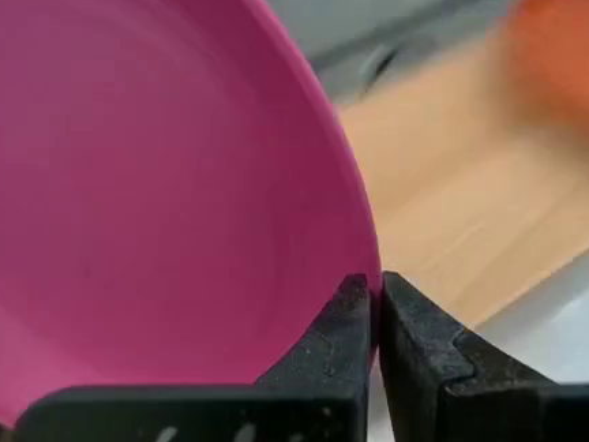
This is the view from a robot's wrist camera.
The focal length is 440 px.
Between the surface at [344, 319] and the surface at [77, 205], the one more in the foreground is the surface at [344, 319].
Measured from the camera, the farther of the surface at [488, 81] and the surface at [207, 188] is the surface at [488, 81].
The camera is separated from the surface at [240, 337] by 14.3 cm.
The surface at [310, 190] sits 11.3 cm from the camera.
